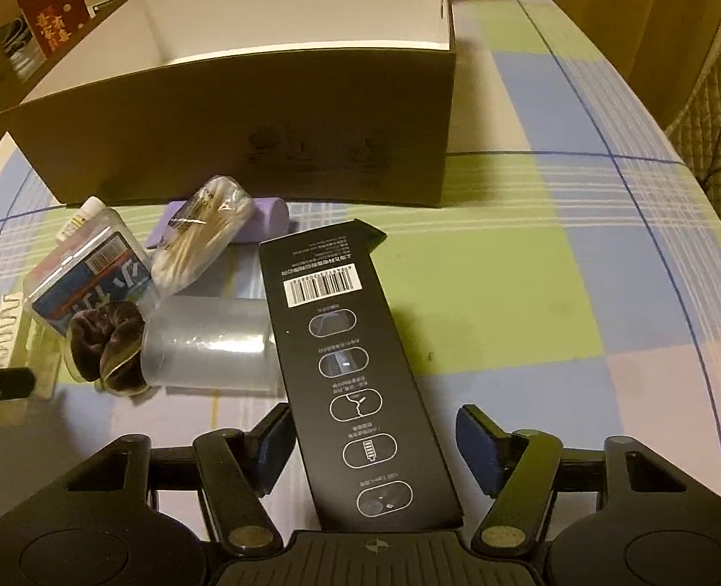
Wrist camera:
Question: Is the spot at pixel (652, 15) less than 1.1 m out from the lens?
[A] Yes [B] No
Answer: [A]

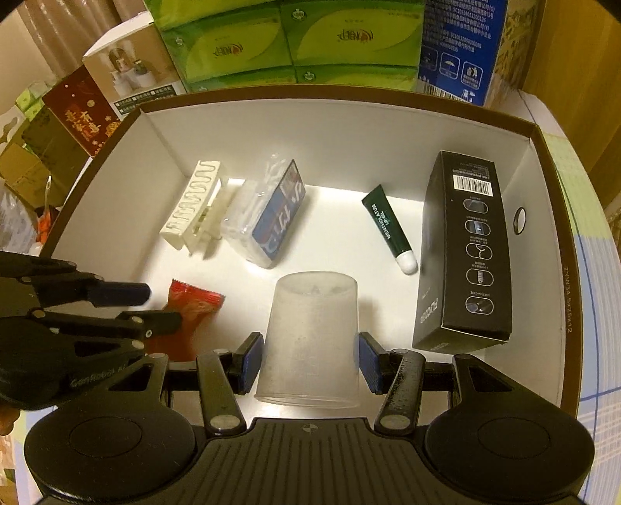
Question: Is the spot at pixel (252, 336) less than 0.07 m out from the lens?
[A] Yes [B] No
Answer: [B]

